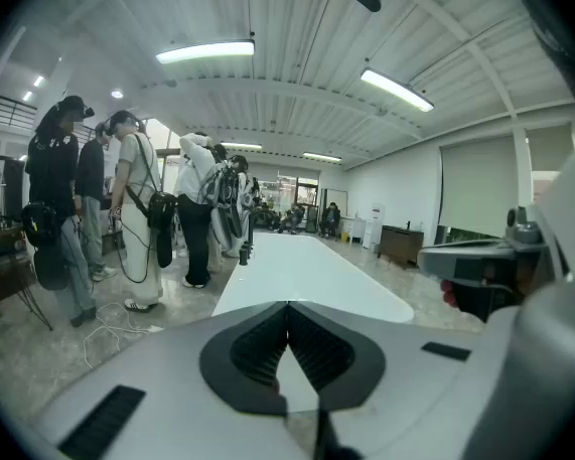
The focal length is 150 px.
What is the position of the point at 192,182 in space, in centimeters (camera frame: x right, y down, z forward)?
(-87.0, -43.3, 122.3)

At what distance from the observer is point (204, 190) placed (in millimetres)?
1259

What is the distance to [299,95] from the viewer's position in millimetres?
1904

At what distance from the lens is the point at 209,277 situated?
5.425 ft

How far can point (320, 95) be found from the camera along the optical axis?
191.5 centimetres

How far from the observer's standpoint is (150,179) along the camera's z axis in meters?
0.832

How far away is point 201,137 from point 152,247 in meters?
1.028

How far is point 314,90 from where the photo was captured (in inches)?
74.06

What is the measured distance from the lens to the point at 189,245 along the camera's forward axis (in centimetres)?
135.4

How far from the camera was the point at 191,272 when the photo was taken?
55.83 inches

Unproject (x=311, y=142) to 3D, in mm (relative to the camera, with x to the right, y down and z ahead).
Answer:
(686, -2443, 3848)

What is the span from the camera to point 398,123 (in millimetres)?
2151

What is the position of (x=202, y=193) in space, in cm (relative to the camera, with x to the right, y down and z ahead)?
(-77.6, -33.0, 126.1)
